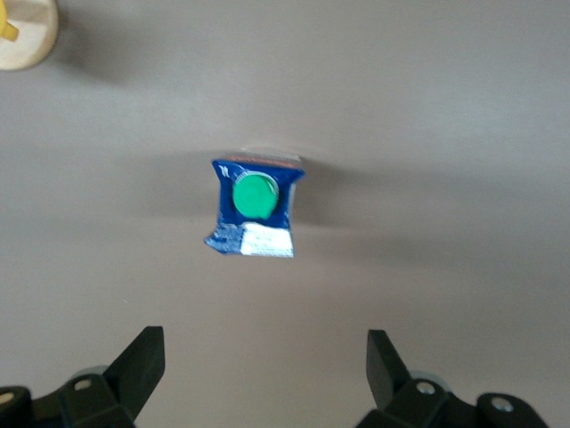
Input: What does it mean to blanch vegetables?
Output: Boil briefly, then cool in ice water
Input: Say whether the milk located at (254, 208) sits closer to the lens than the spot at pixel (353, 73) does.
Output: Yes.
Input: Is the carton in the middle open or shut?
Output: Shut, with its cap on
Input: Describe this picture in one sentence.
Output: A blue and white carton with a round green cap sits on a plain grey surface, with gripper fingers at the bottom and part of a round wooden object with a yellow piece at the top left.
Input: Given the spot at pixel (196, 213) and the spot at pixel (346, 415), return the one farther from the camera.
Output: The spot at pixel (346, 415).
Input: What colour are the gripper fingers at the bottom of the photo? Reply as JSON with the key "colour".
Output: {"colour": "black"}
